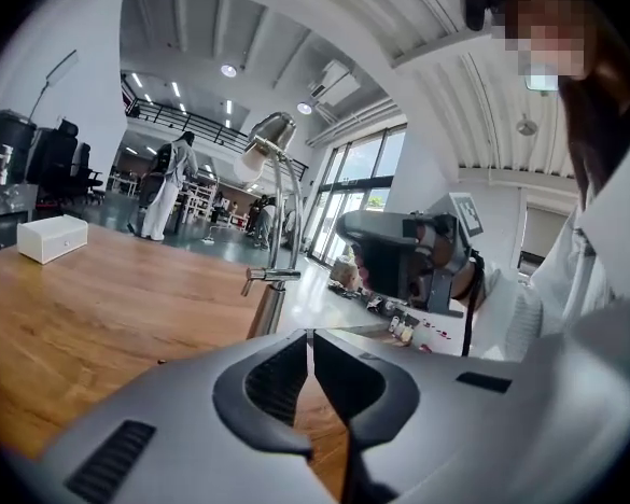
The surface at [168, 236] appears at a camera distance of 2.1 m.
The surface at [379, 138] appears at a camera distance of 4.2 m.
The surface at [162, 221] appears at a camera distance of 1.7 m.
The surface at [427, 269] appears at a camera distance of 0.2 m.
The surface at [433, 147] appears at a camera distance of 1.6 m.
